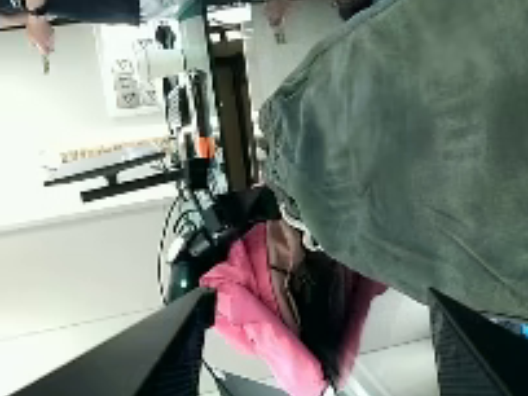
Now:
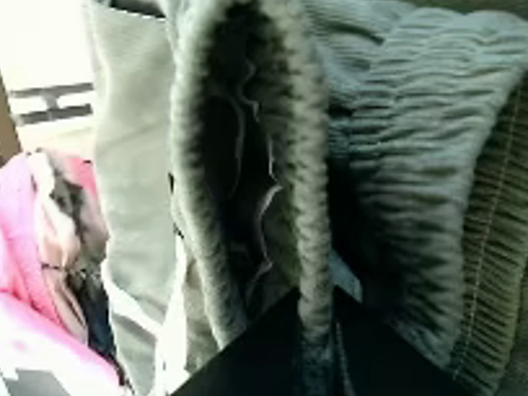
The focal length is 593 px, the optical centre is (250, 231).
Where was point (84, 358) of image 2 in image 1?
[289, 347]
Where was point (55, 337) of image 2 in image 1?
[269, 326]
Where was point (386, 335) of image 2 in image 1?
on the gripper
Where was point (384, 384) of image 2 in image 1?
on the gripper
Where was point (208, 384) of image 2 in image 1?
on the gripper
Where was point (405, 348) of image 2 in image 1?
on the gripper
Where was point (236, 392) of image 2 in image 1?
on the gripper
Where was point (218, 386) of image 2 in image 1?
on the gripper
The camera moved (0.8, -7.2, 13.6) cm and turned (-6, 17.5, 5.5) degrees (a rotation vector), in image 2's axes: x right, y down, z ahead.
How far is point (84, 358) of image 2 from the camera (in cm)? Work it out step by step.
Match in image 1: (289, 347)
Lens distortion: small
Without the rotation = (289, 347) rotated by (6, -17.5, -5.5) degrees = (114, 290)
Shift in y = 290 − 358 = -68 px
Pixels from centre = 290 − 231 = 59 px
Depth = (focal length × move down − pixels from centre × move ahead) ÷ shift = (593 × (-7.2) − 59 × 13.6) ÷ (-68) = (-4269.6 − 802.4) ÷ (-68) = -5072 ÷ (-68) = 74.6 cm
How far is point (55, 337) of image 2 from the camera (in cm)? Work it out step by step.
Match in image 1: (269, 326)
Lens distortion: small
Without the rotation = (269, 326) rotated by (6, -17.5, -5.5) degrees = (91, 272)
Shift in y = 272 − 337 = -65 px
Pixels from centre = 272 − 231 = 41 px
Depth = (focal length × move down − pixels from centre × move ahead) ÷ shift = (593 × (-7.2) − 41 × 13.6) ÷ (-65) = (-4269.6 − 557.6) ÷ (-65) = -4827.2 ÷ (-65) = 74.3 cm
